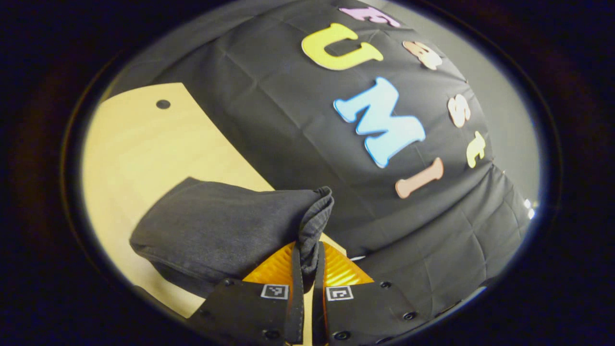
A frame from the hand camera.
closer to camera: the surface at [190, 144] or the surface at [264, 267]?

surface at [264, 267]

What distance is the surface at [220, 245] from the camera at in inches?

3.8

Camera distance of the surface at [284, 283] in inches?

2.8

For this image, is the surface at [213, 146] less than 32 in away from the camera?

Yes

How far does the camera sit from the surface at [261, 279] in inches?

2.8

